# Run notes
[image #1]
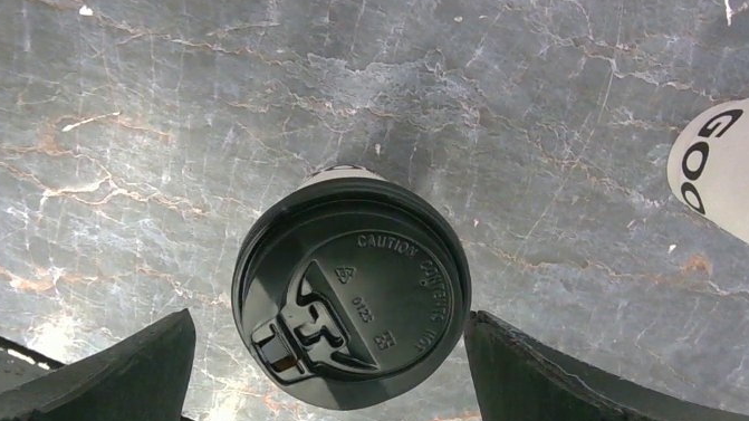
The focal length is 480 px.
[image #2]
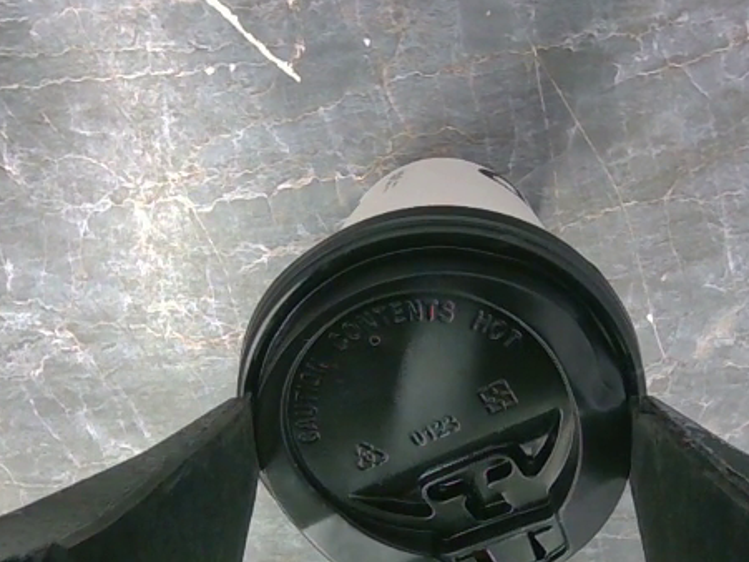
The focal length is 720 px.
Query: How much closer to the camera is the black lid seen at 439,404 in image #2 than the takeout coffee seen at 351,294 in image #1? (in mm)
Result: 22
